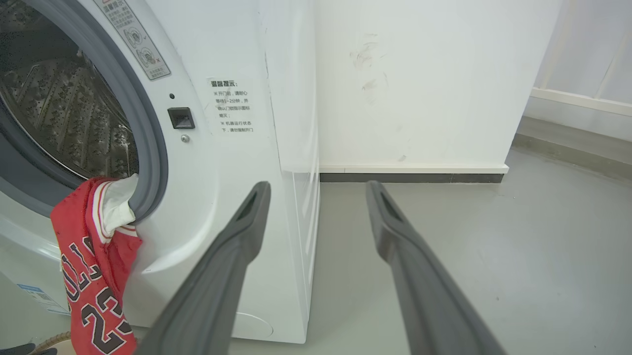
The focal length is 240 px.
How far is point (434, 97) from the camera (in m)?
0.76
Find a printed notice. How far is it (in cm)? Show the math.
Location: (231, 101)
Opposite edges: (228, 79), (235, 135)
Span in pixels = sqrt((235 - 228)^2 + (135 - 79)^2) = 56 px
Physical span: about 4.9 cm
Depth = focal length * physical span / span in pixels = 240 * 4.9 / 56 = 21.0 cm
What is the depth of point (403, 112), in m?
0.80
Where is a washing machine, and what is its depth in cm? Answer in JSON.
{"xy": [159, 88], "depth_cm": 23.0}
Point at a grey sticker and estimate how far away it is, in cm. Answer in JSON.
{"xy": [126, 17], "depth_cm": 19.8}
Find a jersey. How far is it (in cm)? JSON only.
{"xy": [93, 215], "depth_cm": 32.8}
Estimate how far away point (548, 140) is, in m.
1.07
